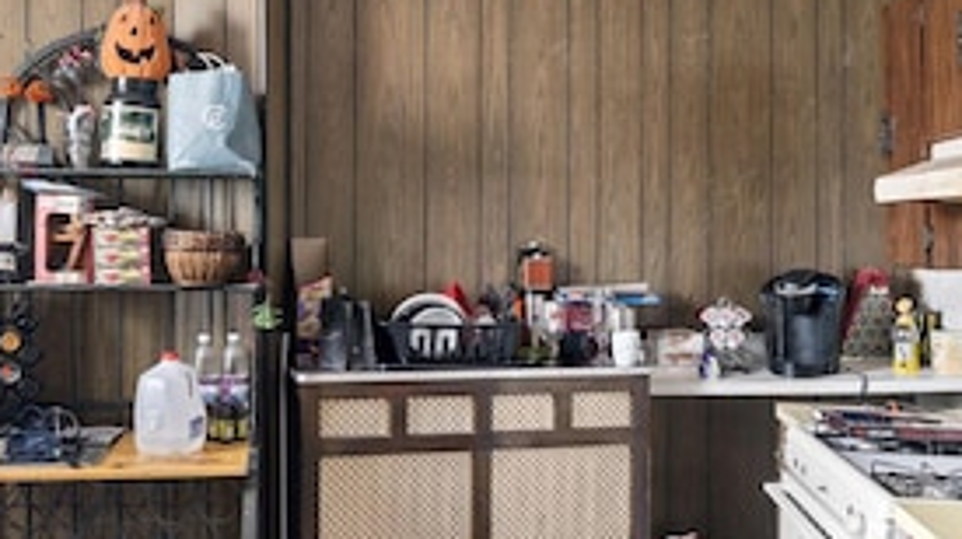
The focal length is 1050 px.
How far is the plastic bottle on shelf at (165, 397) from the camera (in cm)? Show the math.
Edge pixels: (169, 350), (169, 456)
Actual size ≈ 27.4 cm
Size in pixels = 456 - 350 = 106 px
Depth = focal length * actual size / size in pixels = 1050 * 27.4 / 106 = 271.4 cm
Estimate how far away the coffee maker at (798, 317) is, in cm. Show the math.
Edge pixels: (803, 268), (803, 378)
Actual size ≈ 33.3 cm
Size in pixels = 378 - 268 = 110 px
Depth = focal length * actual size / size in pixels = 1050 * 33.3 / 110 = 317.9 cm
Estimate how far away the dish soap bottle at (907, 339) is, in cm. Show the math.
Edge pixels: (908, 295), (906, 375)
Actual size ≈ 24.9 cm
Size in pixels = sqrt((908 - 906)^2 + (375 - 295)^2) = 80 px
Depth = focal length * actual size / size in pixels = 1050 * 24.9 / 80 = 326.8 cm
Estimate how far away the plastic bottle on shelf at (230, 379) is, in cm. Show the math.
Edge pixels: (228, 331), (228, 442)
Actual size ≈ 28.9 cm
Size in pixels = 442 - 331 = 111 px
Depth = focal length * actual size / size in pixels = 1050 * 28.9 / 111 = 273.4 cm
